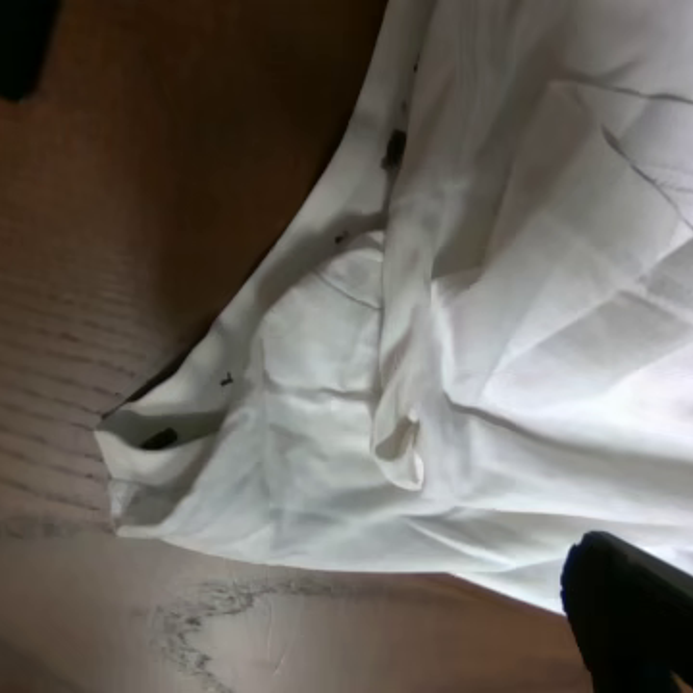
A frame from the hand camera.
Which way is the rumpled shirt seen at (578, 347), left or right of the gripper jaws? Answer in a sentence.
In this image, the rumpled shirt seen at (578, 347) sits on the gripper's right.

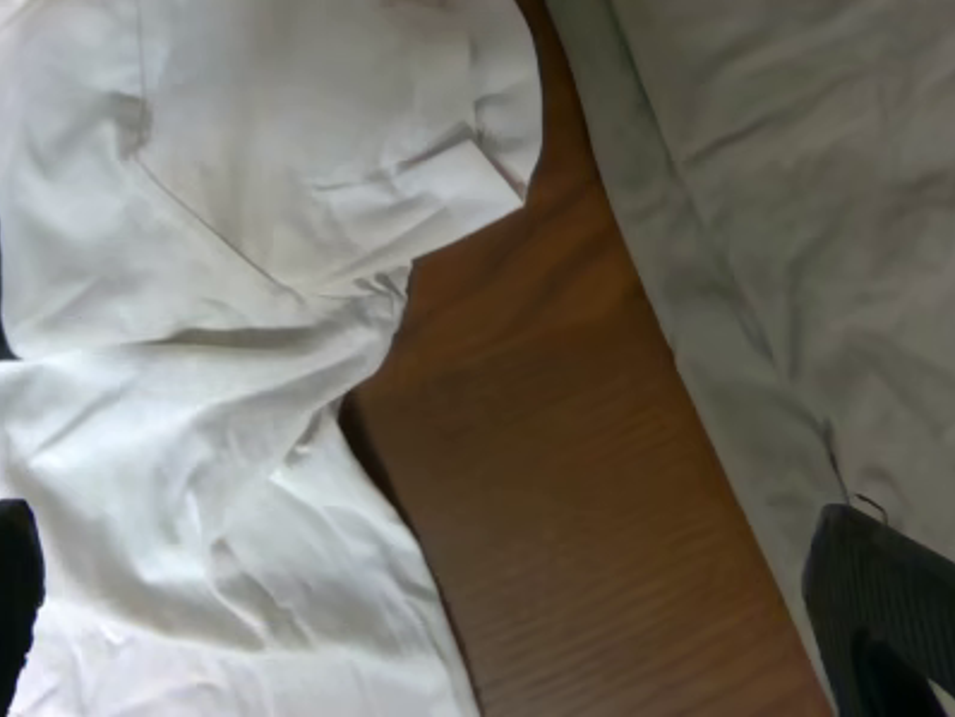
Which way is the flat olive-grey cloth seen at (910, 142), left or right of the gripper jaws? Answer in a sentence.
In this image, the flat olive-grey cloth seen at (910, 142) sits on the gripper's right.

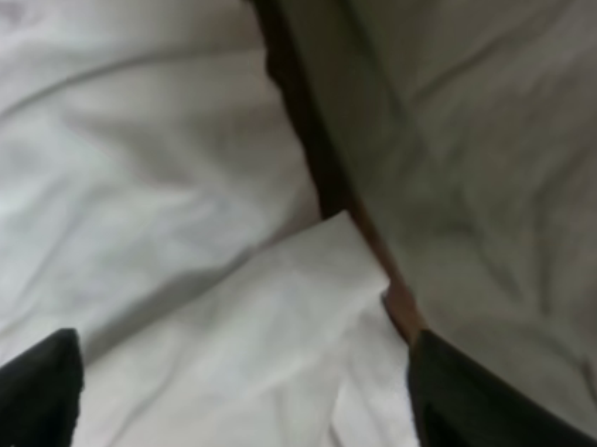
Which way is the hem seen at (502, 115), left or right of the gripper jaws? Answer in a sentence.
In this image, the hem seen at (502, 115) sits on the gripper's right.

